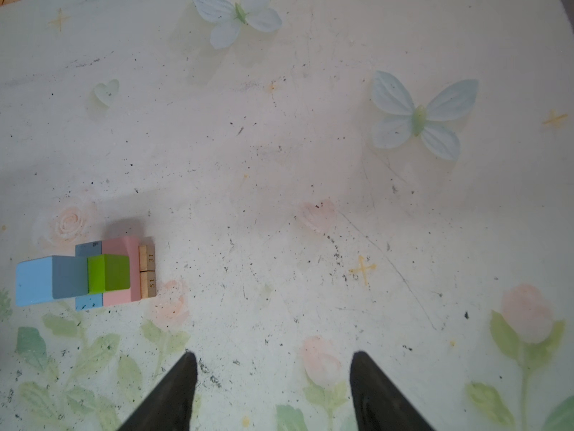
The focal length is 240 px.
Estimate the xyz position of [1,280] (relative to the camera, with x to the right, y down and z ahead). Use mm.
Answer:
(-331, 70, 257)

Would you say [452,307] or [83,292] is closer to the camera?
[83,292]

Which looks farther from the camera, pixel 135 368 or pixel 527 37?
pixel 527 37

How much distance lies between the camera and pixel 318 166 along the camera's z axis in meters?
0.259

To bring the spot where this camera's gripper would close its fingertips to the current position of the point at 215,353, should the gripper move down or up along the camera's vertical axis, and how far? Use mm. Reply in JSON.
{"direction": "down", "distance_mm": 72}

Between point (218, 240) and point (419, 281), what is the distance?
0.657 feet

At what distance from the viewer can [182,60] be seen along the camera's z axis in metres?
0.297

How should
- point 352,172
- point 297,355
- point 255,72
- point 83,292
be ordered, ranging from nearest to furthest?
point 83,292 → point 297,355 → point 352,172 → point 255,72

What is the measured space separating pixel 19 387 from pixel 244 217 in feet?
0.966

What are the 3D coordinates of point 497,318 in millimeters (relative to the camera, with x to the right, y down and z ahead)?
(187, 86, 221)

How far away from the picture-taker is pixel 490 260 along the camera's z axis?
0.231 meters

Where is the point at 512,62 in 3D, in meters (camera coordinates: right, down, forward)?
(0.229, -0.145, 0.268)

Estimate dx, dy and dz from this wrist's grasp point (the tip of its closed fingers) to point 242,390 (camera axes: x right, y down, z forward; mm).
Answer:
(-36, 101, 129)

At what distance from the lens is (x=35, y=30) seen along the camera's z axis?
323 millimetres

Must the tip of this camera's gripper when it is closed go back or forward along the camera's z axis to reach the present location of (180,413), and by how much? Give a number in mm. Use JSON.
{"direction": "back", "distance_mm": 20}

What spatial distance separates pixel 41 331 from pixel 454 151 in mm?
470

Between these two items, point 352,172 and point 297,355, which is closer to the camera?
point 297,355

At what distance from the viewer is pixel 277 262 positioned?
24.2 cm

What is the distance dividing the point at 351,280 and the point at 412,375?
92 mm

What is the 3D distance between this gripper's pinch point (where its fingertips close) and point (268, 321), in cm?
14.7

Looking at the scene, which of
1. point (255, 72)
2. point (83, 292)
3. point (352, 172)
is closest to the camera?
point (83, 292)

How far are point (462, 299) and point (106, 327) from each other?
35.3 centimetres

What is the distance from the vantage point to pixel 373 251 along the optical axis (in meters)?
0.239

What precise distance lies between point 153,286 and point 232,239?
0.093 metres

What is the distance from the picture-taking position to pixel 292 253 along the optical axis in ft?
0.797

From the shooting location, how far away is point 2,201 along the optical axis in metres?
0.276

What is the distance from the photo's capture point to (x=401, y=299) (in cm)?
22.9
